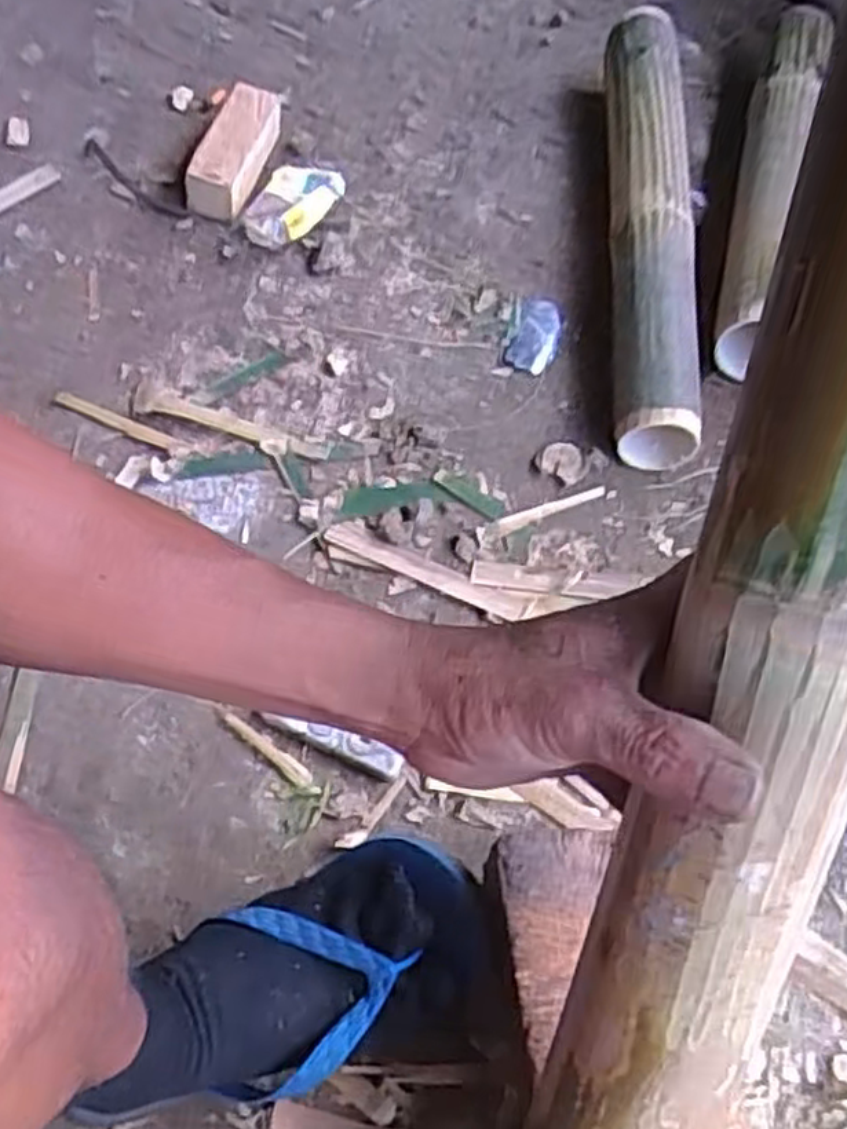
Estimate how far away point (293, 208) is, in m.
0.89
